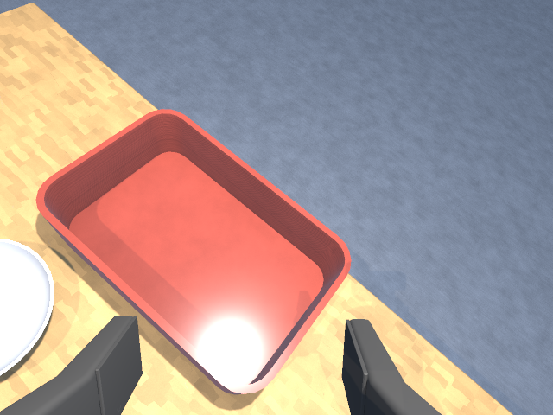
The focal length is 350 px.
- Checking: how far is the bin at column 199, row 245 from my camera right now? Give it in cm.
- 39.8 centimeters
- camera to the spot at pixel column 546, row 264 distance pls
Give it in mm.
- 1342 millimeters
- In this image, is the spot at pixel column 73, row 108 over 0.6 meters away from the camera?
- No
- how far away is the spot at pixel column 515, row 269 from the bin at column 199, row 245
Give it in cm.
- 133.9 centimeters
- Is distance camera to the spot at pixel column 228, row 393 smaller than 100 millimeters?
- No
